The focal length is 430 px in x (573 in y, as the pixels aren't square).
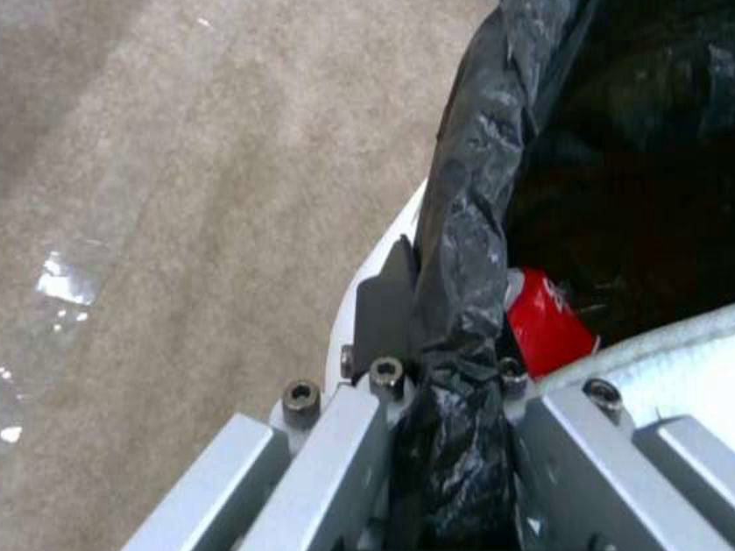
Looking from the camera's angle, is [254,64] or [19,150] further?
[254,64]

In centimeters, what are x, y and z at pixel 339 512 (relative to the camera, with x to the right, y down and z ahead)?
(-0.5, 2.9, 7.0)

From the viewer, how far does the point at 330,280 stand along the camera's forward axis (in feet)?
1.64

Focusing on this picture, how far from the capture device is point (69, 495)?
355mm

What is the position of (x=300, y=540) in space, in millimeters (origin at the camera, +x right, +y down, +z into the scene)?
(-10, 28, 61)

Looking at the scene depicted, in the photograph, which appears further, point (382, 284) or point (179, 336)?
point (179, 336)

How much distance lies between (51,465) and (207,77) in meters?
0.37

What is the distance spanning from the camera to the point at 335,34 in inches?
25.94

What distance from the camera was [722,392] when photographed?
14.1cm

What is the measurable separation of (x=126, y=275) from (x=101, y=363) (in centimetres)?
7.0

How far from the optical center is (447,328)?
3.67 inches

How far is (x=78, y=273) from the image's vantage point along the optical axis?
41.9 cm

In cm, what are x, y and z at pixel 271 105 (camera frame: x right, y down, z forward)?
(-12.7, -16.8, 56.8)

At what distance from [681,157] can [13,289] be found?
1.678 ft

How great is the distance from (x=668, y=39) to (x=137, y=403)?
16.97 inches

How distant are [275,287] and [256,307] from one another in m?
0.03

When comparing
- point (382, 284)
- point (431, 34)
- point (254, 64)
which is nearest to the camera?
point (382, 284)

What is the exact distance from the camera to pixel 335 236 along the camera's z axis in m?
0.53

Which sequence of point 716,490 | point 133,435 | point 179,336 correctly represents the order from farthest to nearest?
point 179,336 > point 133,435 > point 716,490

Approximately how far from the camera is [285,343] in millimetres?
457

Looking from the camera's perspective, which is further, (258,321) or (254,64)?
(254,64)

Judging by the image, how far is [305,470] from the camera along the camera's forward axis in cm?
7.1

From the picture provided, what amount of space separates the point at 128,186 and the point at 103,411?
0.18 metres
